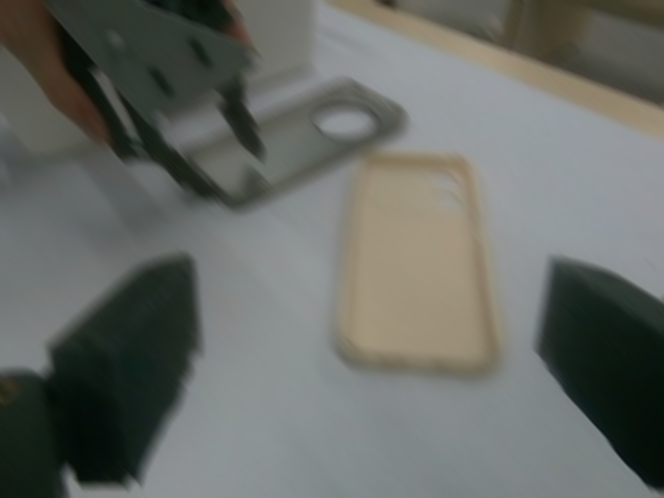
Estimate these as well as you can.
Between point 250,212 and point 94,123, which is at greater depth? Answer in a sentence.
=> Seen from the camera, of point 250,212 and point 94,123 the further one is point 250,212.
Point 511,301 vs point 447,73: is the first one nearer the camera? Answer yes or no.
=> Yes
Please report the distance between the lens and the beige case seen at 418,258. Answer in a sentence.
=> Along the camera's viewing axis, the beige case seen at 418,258 is 26.8 centimeters out.
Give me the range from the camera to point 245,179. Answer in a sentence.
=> Point 245,179 is at a depth of 32.1 centimeters.
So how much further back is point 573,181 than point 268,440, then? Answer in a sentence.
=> The distance from the camera to point 573,181 exceeds that to point 268,440 by 11.8 centimeters.
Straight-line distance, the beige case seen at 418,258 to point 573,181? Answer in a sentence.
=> The beige case seen at 418,258 and point 573,181 are 13.7 centimeters apart.
